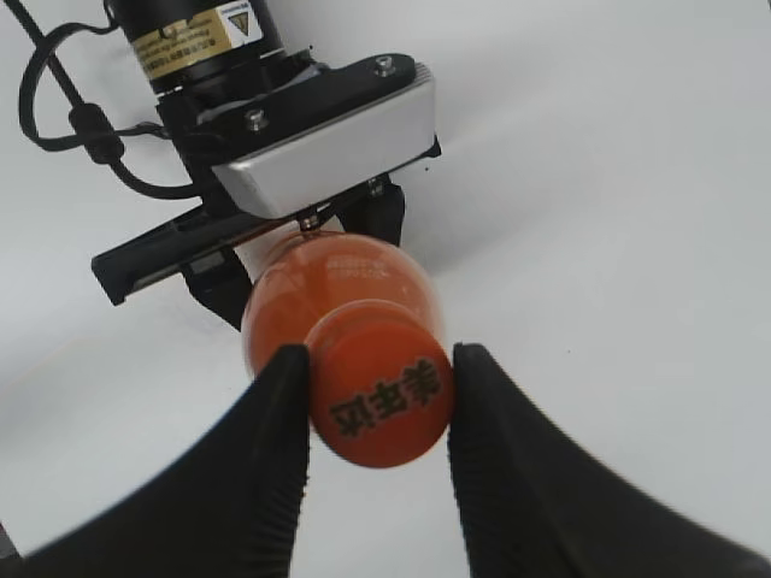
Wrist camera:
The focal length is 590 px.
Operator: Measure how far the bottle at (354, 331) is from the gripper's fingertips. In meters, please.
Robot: 0.018 meters.
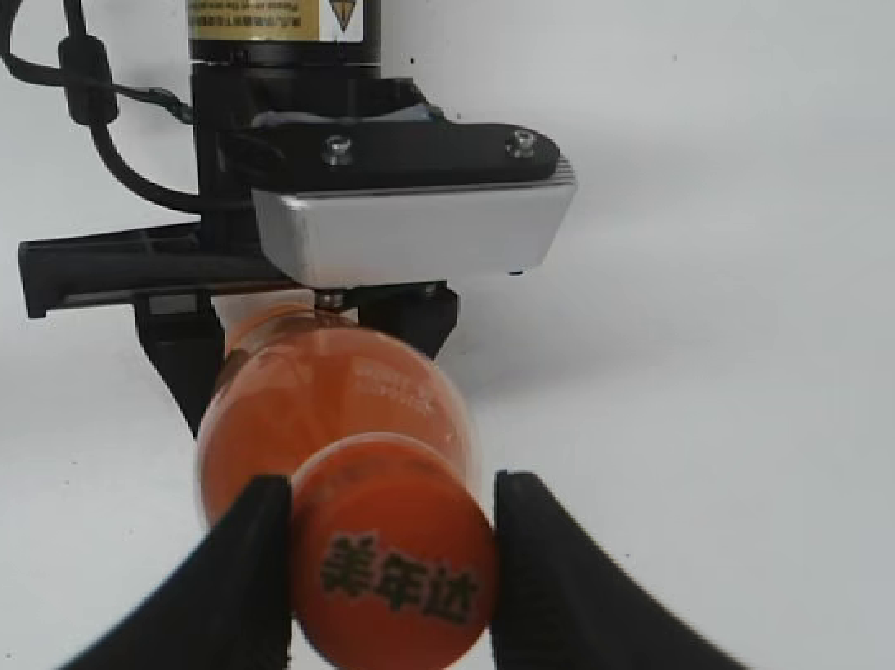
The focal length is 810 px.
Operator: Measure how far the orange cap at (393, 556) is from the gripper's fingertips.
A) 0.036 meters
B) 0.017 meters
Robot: B
